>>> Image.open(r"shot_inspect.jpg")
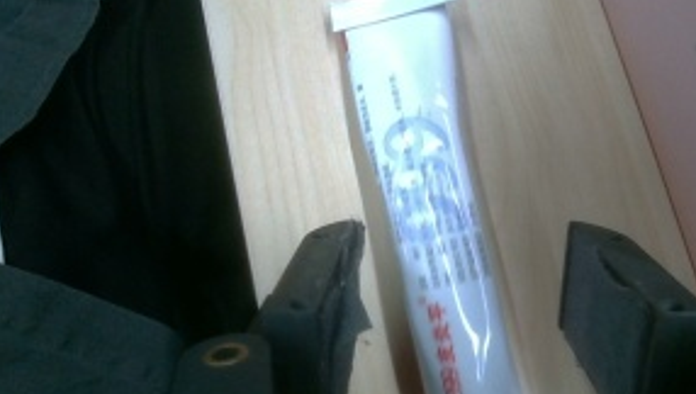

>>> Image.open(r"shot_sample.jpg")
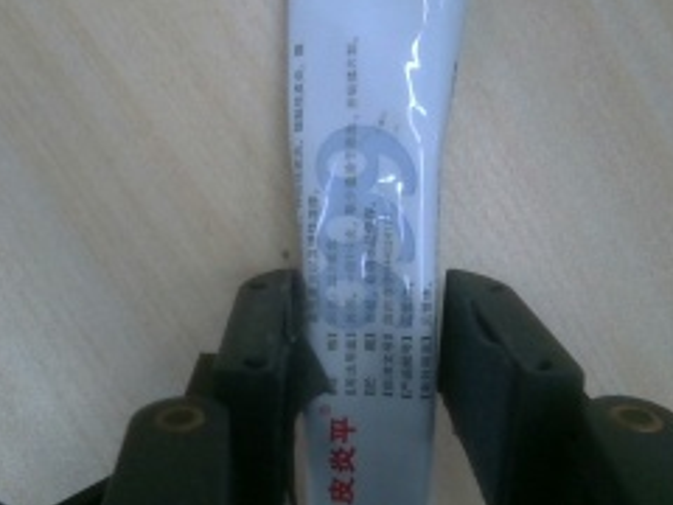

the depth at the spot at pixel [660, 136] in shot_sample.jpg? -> I'd estimate 0.122 metres.
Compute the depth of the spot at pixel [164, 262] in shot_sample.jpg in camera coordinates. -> The depth is 0.112 metres.
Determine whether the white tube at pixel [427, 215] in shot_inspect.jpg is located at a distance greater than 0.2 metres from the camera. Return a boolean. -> false
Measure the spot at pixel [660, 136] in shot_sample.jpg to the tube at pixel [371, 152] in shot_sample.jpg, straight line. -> Best guess: 0.069 metres.
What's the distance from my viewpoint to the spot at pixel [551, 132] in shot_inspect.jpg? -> Depth: 0.144 metres.
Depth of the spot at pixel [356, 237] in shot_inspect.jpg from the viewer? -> Roughly 0.112 metres from the viewpoint.
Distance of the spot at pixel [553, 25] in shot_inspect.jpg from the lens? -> 0.153 metres, roughly.
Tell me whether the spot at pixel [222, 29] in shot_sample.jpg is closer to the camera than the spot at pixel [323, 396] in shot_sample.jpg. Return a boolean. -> false
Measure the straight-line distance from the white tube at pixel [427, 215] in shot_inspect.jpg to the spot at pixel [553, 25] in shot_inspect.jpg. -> Best guess: 0.078 metres.
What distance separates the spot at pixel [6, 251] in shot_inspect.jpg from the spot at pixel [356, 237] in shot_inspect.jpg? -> Around 0.175 metres.
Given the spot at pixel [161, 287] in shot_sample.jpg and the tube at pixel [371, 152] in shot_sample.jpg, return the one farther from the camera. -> The spot at pixel [161, 287] in shot_sample.jpg, by depth.
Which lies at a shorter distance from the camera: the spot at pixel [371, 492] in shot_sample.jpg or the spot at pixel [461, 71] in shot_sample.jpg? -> The spot at pixel [371, 492] in shot_sample.jpg is the nearer one.
